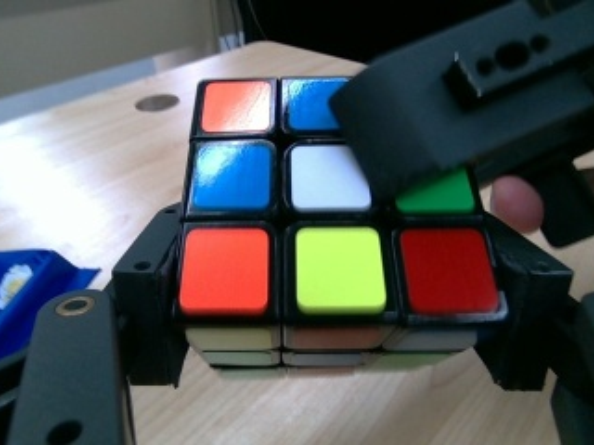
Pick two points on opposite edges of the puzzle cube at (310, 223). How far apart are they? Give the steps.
Real size ≈ 5.4 cm
Endpoints: (182, 223), (483, 223)
Size in pixels = 483 − 182 = 301 px
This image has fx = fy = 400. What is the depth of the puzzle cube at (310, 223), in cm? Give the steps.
Distance from the camera = focal length × real size ÷ size in pixels = 400 × 5.4 ÷ 301 = 7.2 cm
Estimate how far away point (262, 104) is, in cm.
7.9
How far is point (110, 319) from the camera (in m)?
0.065
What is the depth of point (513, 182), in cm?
13.8
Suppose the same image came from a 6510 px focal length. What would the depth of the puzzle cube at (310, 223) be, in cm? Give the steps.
Distance from the camera = focal length × real size ÷ size in pixels = 6510 × 5.4 ÷ 301 = 116.8 cm
